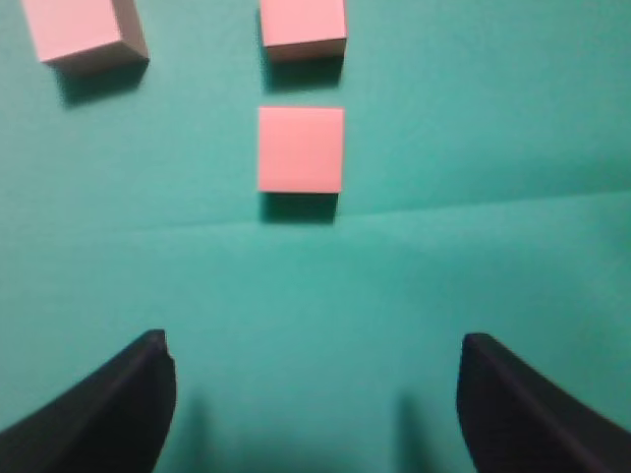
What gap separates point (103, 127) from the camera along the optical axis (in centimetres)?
20.3

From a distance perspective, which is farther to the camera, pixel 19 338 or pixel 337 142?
pixel 19 338

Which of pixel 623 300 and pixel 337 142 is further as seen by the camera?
pixel 623 300

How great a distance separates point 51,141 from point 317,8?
12.1 cm

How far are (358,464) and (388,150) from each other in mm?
133

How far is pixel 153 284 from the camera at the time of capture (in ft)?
0.686

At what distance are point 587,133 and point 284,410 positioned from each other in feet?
0.553

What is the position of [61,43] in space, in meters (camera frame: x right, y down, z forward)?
(-0.086, -0.066, 0.169)

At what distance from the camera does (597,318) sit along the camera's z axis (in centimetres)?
20.8

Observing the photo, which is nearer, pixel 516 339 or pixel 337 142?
pixel 337 142

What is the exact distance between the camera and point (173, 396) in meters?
0.119

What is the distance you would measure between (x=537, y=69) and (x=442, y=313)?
0.349 ft

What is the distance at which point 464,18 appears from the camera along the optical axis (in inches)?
7.79

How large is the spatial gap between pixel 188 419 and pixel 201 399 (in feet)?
0.035

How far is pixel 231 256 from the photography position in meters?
0.208

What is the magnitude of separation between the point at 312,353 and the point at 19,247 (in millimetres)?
130

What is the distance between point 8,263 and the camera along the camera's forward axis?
0.211 m

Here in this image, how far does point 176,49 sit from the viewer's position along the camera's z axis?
0.198 m

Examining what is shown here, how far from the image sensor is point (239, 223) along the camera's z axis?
0.677ft

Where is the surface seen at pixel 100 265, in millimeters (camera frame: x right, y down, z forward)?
(-89, 12, 209)

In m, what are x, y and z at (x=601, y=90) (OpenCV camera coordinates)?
(0.115, -0.059, 0.199)
